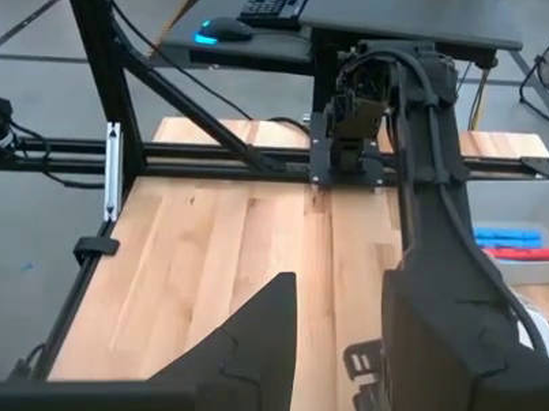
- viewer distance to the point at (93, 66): 0.643 m.
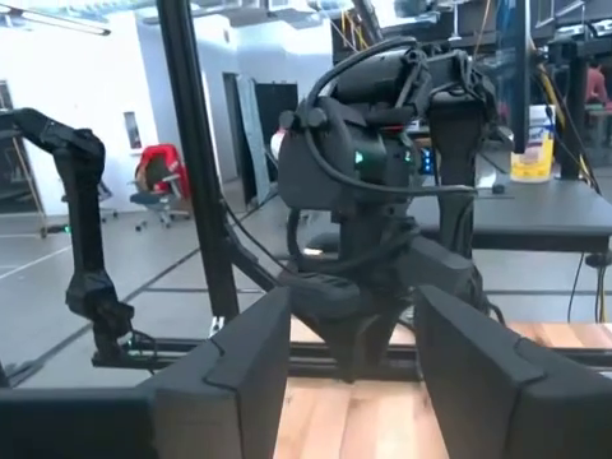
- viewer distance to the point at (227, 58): 5.284 m.
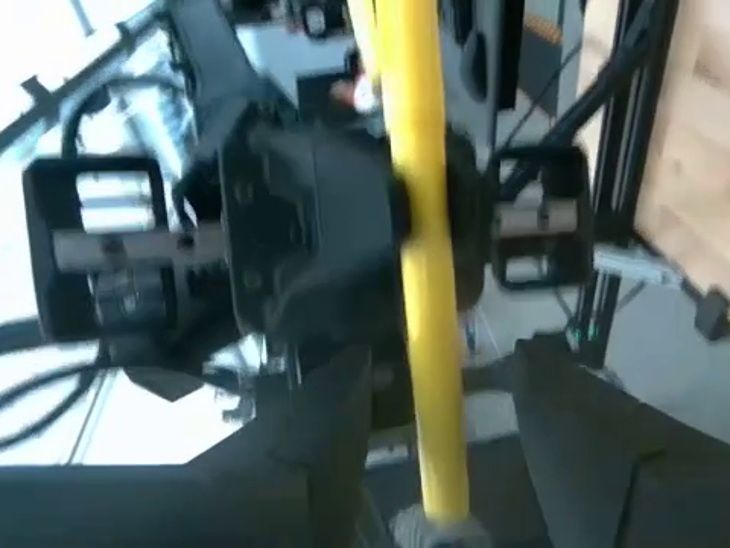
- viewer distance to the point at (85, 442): 3.094 m.
